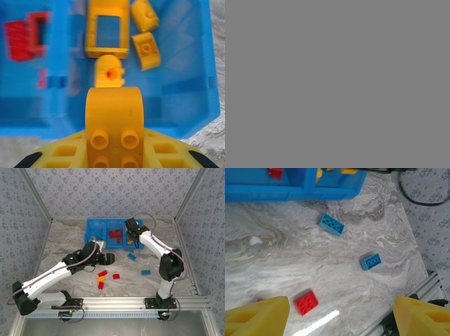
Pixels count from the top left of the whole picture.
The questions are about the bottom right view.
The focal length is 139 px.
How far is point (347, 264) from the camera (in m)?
0.378
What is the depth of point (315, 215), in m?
0.357
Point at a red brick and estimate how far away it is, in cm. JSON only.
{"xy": [306, 302], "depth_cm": 28.2}
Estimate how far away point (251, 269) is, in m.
0.259
